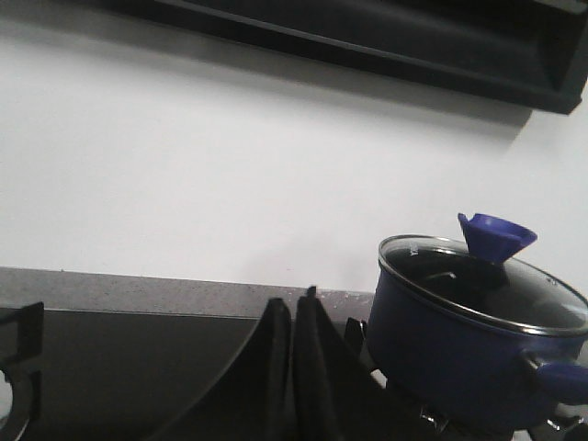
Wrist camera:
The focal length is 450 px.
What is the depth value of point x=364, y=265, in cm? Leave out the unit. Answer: 64.6
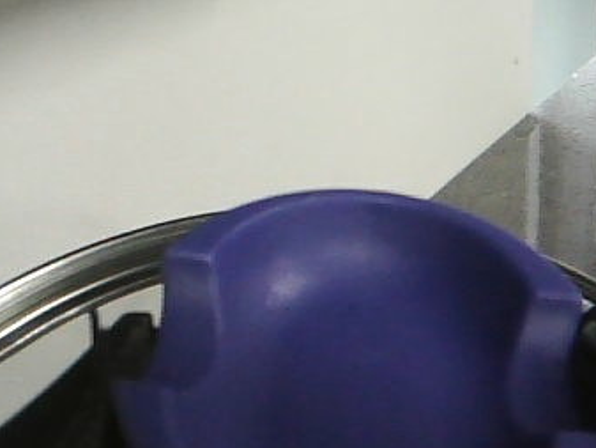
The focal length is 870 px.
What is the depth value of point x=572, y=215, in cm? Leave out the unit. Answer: 68.2
